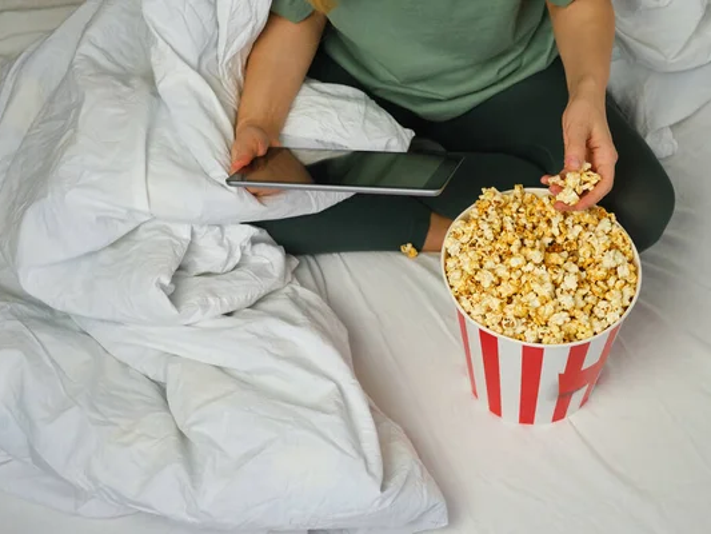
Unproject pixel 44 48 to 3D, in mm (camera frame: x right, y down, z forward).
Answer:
(-404, -283, 1129)

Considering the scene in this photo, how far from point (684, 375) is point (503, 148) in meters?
0.35

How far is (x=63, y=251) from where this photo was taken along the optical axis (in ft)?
3.00

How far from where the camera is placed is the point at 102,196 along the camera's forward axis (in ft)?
2.99

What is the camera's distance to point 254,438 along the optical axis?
0.83 meters

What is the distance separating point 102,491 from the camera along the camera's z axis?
32.9 inches

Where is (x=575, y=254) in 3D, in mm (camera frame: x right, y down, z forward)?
(212, -12, 827)

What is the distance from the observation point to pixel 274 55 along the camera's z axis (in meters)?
1.03

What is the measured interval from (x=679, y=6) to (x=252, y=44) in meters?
0.55

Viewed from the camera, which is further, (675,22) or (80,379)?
(675,22)

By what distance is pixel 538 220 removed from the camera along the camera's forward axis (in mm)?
841

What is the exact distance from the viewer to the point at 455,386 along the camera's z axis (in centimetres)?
97

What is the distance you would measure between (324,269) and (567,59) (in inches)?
15.1

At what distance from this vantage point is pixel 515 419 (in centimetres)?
93

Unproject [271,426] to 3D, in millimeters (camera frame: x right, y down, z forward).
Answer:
(-81, 154, 834)

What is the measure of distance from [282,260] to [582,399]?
0.37 m

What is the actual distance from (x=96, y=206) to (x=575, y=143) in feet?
1.63

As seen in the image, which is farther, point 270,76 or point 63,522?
point 270,76

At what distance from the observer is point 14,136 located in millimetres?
1077

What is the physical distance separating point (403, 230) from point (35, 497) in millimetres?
510

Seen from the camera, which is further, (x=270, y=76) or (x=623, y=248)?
(x=270, y=76)
